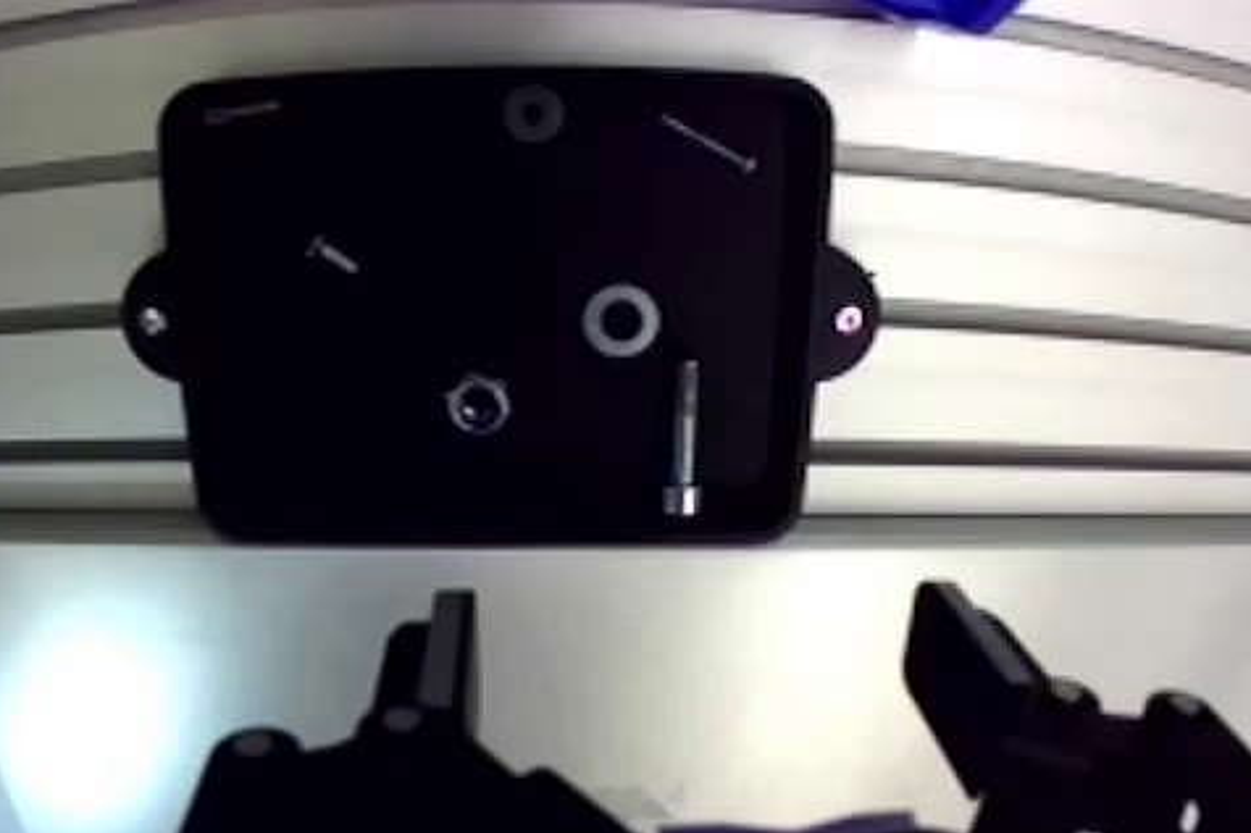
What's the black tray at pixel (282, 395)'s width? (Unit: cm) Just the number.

15.2

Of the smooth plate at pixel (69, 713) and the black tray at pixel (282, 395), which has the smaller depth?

black tray

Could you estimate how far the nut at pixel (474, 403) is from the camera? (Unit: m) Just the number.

0.317

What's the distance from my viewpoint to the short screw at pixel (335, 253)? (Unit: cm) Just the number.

29.7

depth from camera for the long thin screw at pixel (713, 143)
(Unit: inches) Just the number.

11.1

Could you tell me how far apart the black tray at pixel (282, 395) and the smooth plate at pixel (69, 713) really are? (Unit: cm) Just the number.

17.5

